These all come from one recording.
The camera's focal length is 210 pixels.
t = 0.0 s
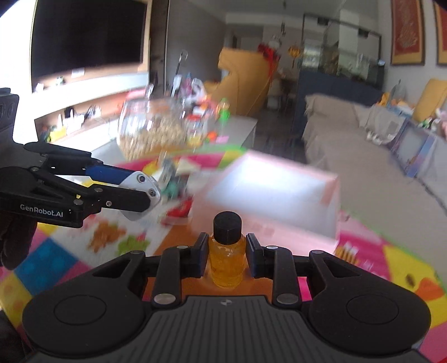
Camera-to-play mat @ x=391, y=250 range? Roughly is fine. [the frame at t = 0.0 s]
1 foot
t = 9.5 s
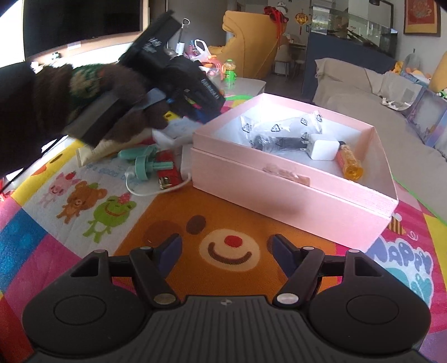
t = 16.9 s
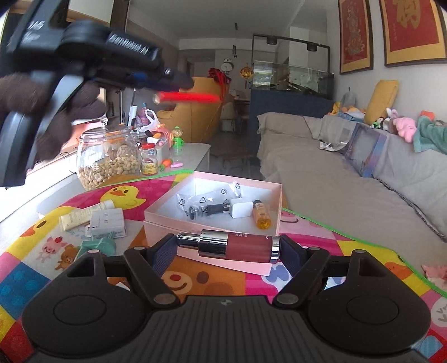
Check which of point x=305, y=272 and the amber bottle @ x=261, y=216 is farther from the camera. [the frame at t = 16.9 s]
The amber bottle @ x=261, y=216
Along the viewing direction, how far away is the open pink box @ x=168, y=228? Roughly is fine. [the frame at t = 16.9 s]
1 foot
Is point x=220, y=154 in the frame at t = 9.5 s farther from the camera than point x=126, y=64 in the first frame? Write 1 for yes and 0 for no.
0
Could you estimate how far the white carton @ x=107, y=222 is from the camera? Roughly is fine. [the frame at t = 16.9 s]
1 foot
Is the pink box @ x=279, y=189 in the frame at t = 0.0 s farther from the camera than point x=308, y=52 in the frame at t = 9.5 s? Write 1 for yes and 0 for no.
0
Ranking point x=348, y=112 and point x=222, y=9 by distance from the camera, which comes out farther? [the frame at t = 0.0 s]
Point x=222, y=9
